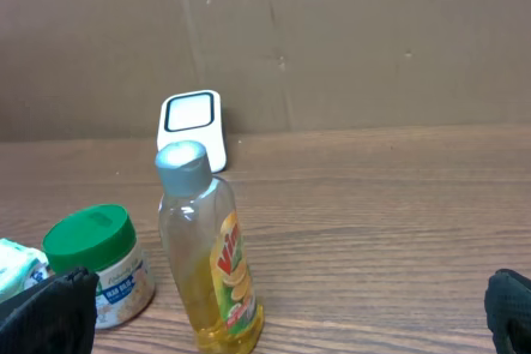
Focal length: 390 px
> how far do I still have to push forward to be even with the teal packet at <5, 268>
17.1 centimeters
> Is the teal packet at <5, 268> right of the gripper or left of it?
Left
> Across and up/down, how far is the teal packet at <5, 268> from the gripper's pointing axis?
Left by 24.3 centimeters, then down by 15.1 centimeters
